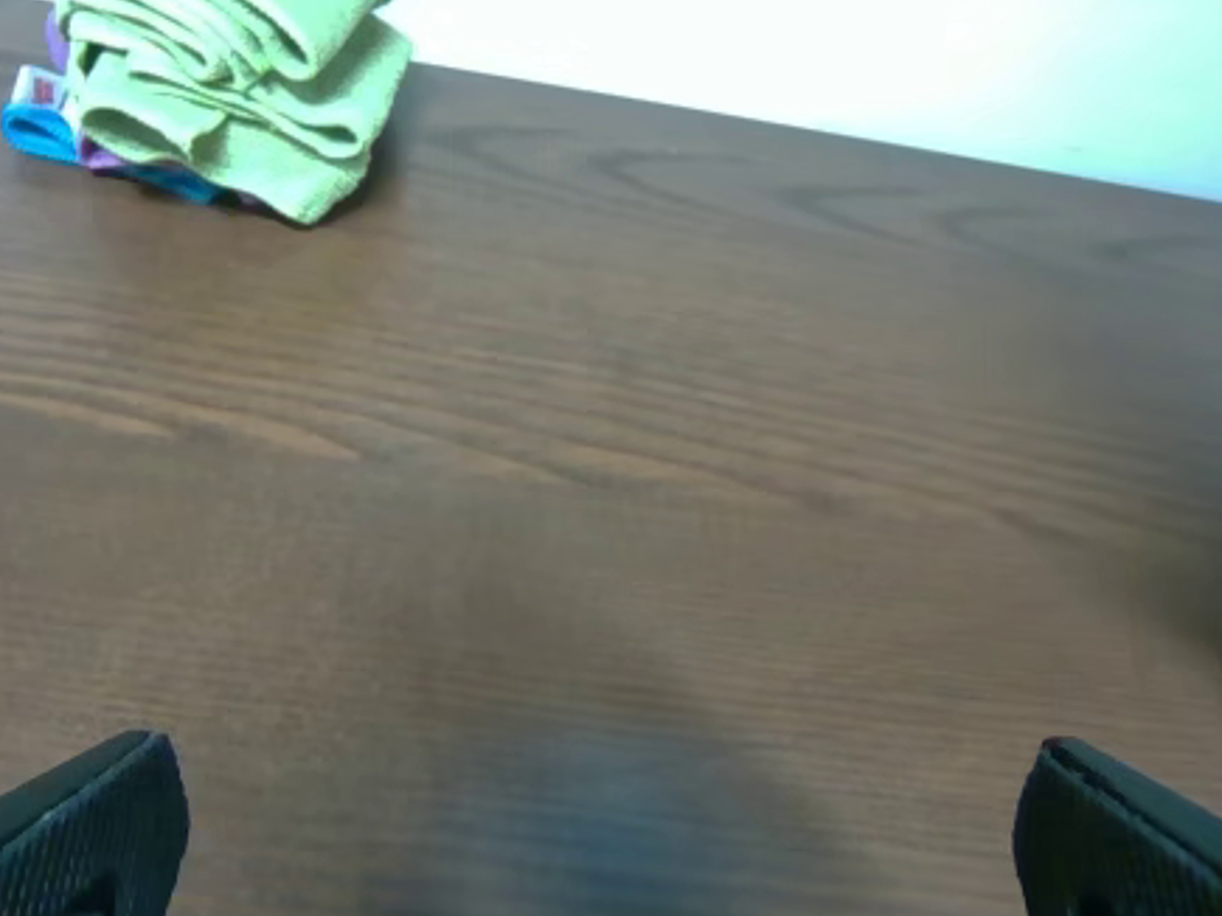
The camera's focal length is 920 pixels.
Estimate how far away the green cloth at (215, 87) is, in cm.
39.2
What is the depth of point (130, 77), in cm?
35.8
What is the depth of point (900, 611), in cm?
31.1
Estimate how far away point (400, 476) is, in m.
0.31
